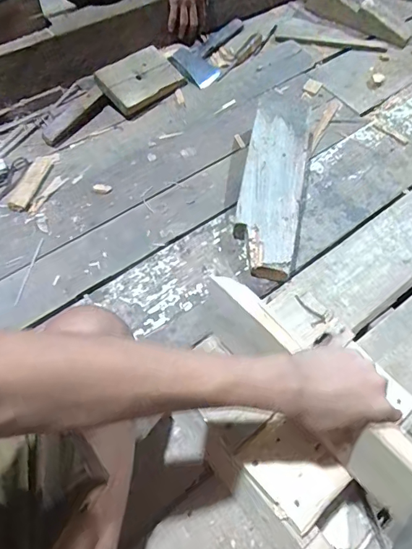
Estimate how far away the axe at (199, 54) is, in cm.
107.1
